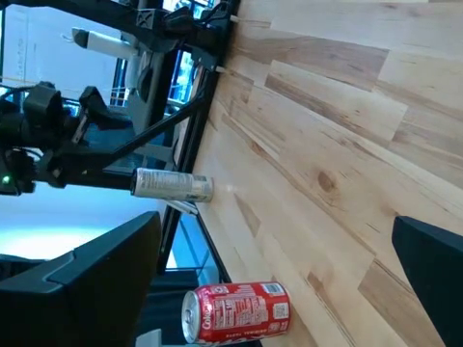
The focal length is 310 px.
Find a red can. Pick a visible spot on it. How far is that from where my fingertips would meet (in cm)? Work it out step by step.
Where the fingertips would meet: pixel (283, 227), depth ≈ 10.9 cm
Red can: pixel (236, 312), depth ≈ 34.8 cm
Ahead = object depth - fingertip depth = 34.8 - 10.9 = 23.9 cm
Right of the fingertips ≈ -2.9 cm
Down from the fingertips ≈ 13.7 cm
Distance = √(ahead² + right² + down²) = √(23.9² + (-2.9)² + 13.7²) = 27.7 cm
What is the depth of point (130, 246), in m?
0.082
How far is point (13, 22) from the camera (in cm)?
222.6
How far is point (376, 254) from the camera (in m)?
0.293
